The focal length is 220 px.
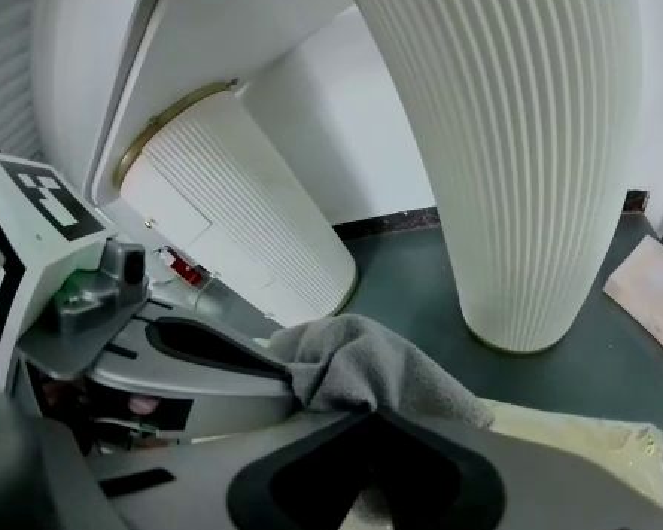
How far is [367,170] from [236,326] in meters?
0.986

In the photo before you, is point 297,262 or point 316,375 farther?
point 297,262

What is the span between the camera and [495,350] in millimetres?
403

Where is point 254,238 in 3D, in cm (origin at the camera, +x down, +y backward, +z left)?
(-6.7, -57.2, 19.6)

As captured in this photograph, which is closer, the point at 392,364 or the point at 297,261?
the point at 392,364

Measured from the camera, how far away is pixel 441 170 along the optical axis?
23.3cm

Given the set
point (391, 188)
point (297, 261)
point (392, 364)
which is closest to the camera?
point (392, 364)

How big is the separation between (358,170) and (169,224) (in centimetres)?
59.6

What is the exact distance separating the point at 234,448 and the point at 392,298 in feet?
2.194

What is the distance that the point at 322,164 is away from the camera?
807 millimetres

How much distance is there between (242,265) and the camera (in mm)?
604

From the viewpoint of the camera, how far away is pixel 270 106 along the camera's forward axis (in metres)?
0.698

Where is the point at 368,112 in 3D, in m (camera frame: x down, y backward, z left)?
(-0.456, -0.606, -0.094)

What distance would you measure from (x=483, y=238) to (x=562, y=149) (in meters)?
0.139

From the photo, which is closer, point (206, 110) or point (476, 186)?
point (476, 186)

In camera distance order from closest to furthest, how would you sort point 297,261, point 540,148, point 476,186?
point 540,148 < point 476,186 < point 297,261

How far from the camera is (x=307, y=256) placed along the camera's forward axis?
665mm

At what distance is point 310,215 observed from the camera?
0.685 m

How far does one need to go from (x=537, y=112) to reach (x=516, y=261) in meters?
0.178

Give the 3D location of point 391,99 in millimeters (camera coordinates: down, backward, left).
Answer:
(-472, -552, -148)

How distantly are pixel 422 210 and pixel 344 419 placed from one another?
2.676 feet

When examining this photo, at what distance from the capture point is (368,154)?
2.324 feet

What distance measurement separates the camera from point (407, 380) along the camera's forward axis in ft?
0.336
